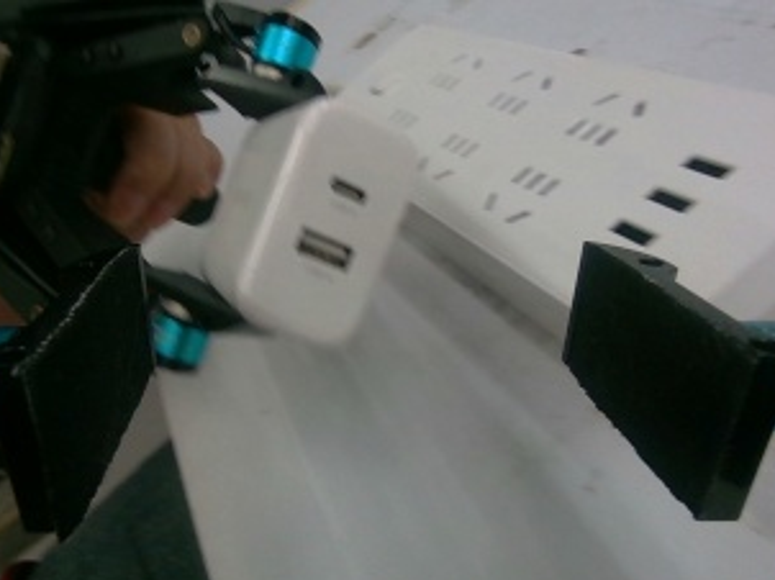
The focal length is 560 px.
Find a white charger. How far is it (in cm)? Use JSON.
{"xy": [324, 165], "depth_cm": 11.8}
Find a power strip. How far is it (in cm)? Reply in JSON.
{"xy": [581, 147], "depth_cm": 18.7}
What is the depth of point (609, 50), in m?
0.25
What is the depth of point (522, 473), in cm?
16.5
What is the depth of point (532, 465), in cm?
16.5
